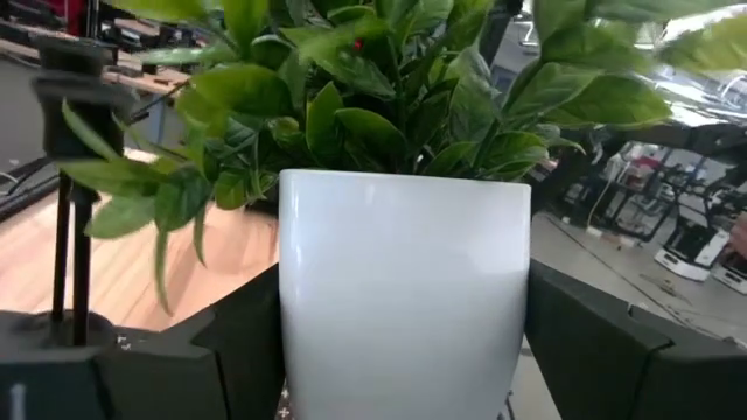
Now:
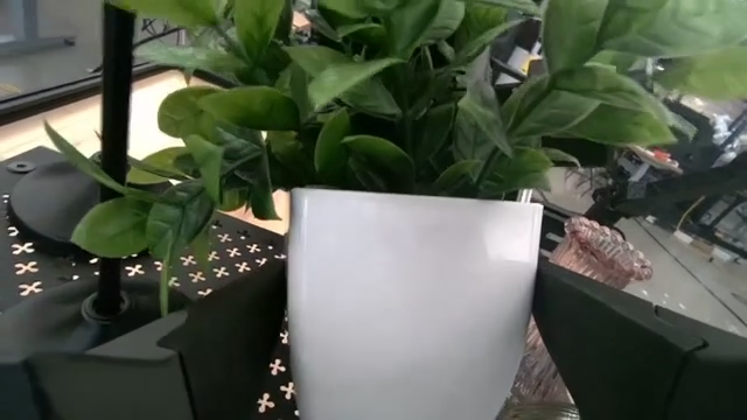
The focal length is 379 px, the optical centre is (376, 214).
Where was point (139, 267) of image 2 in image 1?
hidden
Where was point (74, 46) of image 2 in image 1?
out of view
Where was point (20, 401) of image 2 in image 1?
on the gripper
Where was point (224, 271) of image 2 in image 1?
hidden
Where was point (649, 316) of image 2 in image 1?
on the gripper
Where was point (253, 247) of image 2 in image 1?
hidden
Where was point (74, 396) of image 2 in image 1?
on the gripper
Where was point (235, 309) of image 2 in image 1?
on the gripper
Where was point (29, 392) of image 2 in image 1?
on the gripper
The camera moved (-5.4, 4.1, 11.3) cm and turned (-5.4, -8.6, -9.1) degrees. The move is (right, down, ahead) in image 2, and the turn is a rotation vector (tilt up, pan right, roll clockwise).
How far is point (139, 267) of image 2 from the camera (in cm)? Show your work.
Match in image 1: hidden, so can't triangulate
Depth ≈ 17.3 cm
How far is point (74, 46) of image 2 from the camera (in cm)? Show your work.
Match in image 1: out of view, so can't triangulate
Depth ≈ 260.8 cm
